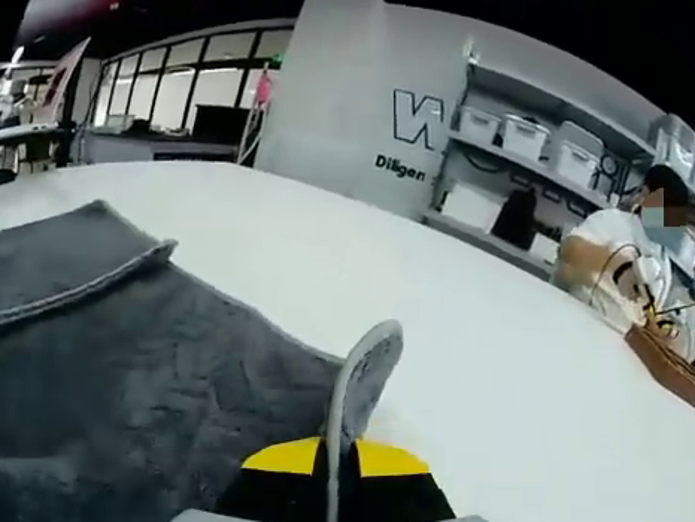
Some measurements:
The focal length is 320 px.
Query: How far from the spot at (x=591, y=209) is the spot at (x=225, y=102) in centimeters? Roughly is fine.
Result: 421 centimeters
Query: Depth ordering question: the spot at (x=430, y=403) in front of the spot at (x=591, y=209) relative to the camera?
Result: yes
Query: Say whether the spot at (x=418, y=272) sits closer to the lens than the spot at (x=333, y=294) does.
Result: no
Query: Tell me: the spot at (x=225, y=102) or the spot at (x=154, y=407), which is nearer the camera?
Result: the spot at (x=154, y=407)
Query: Work out how far the spot at (x=475, y=239) is from the camera's viewpoint. Answer in centimeters. Roughly is fine.
Result: 221 centimeters
Query: If you measured straight from the spot at (x=154, y=407) to the spot at (x=430, y=403) with a ruler, what would you get in centimeters? Roughly is fine.
Result: 18 centimeters
